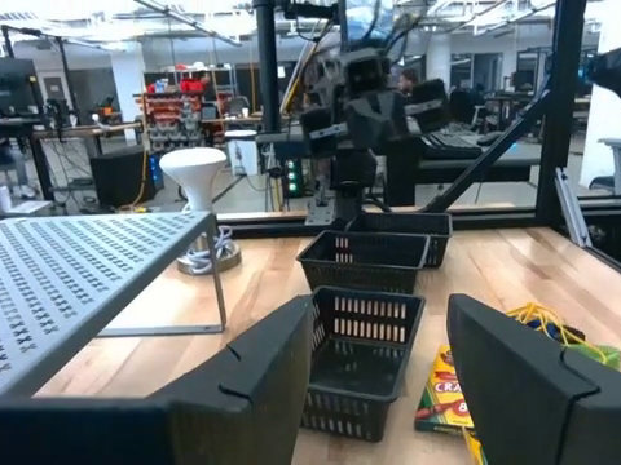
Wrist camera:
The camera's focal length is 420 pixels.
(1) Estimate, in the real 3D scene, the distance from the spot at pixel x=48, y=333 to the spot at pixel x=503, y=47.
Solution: About 398.6 cm.
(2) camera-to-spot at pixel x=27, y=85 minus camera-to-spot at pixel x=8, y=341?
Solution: 309.7 cm behind.
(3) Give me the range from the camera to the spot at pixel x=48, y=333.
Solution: About 22.7 cm from the camera.
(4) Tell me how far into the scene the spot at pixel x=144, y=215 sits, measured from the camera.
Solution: Approximately 46.6 cm.
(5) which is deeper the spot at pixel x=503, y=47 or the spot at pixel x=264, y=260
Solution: The farther one is the spot at pixel x=503, y=47.
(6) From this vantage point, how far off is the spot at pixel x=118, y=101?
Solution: I'd estimate 382.7 cm.
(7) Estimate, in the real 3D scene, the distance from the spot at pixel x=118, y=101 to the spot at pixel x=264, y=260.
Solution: About 373.2 cm apart.
